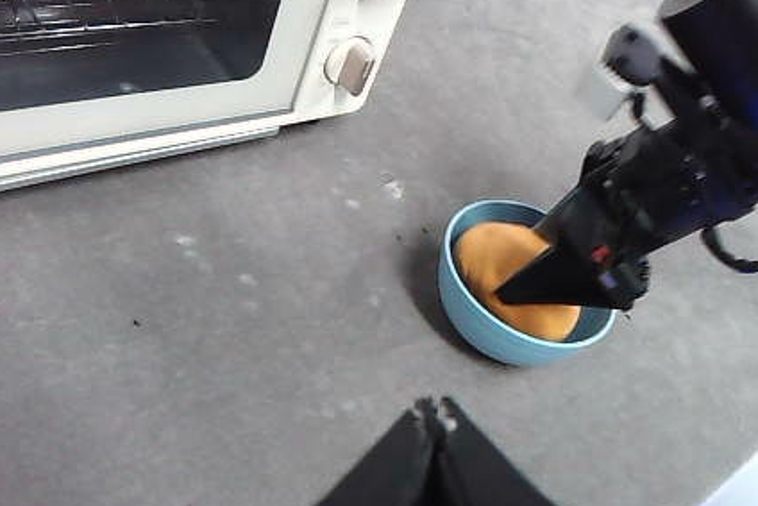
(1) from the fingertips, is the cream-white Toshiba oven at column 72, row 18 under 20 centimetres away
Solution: No.
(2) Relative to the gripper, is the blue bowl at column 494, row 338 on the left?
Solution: No.
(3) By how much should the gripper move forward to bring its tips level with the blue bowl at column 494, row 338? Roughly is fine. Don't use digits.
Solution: Thirty-four centimetres.
